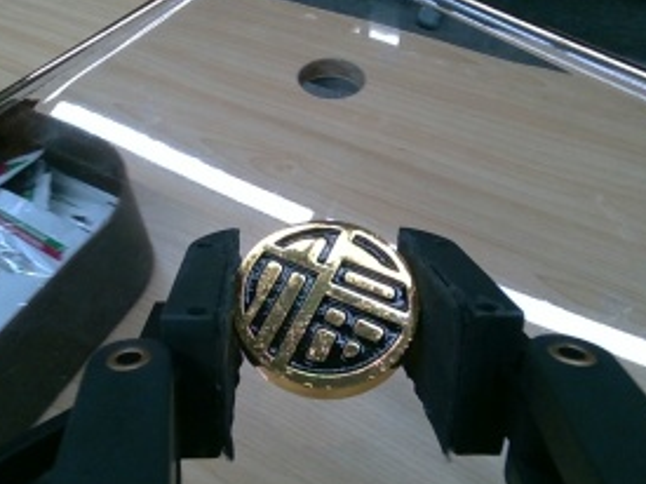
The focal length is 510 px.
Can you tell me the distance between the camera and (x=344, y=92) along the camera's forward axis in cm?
37.7

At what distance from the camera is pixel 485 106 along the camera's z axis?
1.214 feet

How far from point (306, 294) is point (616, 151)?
0.331 m

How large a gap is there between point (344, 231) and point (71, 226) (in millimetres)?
168

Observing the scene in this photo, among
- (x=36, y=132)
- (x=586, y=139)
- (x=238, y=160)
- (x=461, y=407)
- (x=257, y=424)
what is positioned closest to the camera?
(x=461, y=407)

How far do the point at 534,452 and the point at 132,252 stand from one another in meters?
0.210

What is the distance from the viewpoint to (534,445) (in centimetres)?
7.0

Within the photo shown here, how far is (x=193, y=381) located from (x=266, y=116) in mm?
303

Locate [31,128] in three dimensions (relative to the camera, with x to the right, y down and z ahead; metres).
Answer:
(-0.159, -0.062, 0.262)

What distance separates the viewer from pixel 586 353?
7.1cm

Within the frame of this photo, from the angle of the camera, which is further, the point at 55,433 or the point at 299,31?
the point at 299,31

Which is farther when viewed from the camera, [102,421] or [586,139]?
[586,139]

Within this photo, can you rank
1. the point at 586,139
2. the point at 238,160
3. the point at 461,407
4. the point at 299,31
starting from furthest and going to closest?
the point at 299,31 > the point at 586,139 > the point at 238,160 > the point at 461,407

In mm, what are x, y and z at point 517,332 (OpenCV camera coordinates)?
(27, 13, 74)

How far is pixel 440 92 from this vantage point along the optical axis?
0.378 meters

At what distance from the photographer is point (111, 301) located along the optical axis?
0.778ft

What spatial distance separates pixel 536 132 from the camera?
35.6 cm

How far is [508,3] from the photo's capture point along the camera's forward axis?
166.6 cm

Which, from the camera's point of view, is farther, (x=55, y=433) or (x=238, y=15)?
(x=238, y=15)

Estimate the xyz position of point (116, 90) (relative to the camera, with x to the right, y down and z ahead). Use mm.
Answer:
(-154, -113, 364)

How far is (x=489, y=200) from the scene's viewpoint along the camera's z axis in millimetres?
317

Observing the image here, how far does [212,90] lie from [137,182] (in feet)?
0.330

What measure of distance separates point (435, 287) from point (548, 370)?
0.069ft
